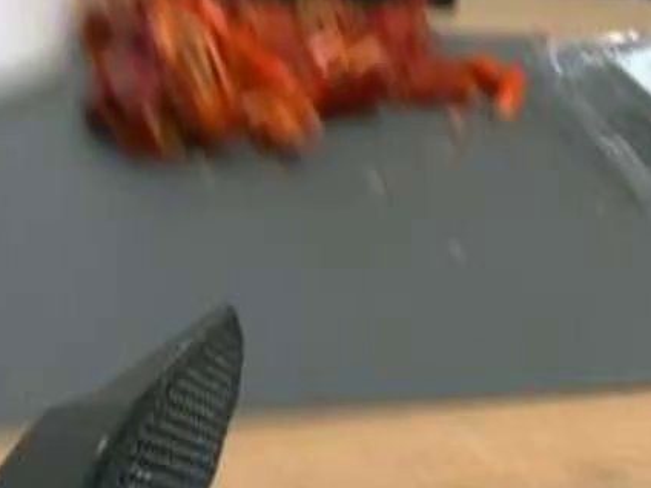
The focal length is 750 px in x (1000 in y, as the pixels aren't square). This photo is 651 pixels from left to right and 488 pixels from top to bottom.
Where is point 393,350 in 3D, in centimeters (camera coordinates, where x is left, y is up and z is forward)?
(-1.8, -2.1, 19.2)

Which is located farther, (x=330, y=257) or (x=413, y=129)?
(x=413, y=129)

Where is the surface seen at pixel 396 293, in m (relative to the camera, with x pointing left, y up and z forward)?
(-0.021, -0.011, 0.216)

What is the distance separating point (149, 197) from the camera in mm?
272

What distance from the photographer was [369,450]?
161 millimetres

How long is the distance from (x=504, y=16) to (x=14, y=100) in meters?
0.407

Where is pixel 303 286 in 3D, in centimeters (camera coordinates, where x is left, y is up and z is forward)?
(0.5, -0.9, 22.0)

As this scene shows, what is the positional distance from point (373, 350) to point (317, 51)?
0.175 meters

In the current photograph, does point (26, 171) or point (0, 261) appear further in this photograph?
point (26, 171)

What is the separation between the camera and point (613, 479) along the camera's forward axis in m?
0.151

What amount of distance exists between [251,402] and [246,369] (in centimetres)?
1.1

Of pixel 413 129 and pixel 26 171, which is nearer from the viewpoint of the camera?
pixel 26 171

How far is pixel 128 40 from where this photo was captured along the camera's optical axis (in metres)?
0.334

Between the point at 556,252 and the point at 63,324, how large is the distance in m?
0.144

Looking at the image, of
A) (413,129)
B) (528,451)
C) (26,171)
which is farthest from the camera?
(413,129)

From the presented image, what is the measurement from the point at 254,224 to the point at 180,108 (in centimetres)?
6.9

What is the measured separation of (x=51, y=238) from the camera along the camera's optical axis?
245mm

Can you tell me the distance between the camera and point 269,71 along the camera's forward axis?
0.329 meters

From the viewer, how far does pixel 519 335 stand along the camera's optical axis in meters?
0.196

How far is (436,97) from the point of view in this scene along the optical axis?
1.226 ft

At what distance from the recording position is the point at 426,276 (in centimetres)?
22.3

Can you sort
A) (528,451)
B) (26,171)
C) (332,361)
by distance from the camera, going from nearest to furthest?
(528,451) → (332,361) → (26,171)
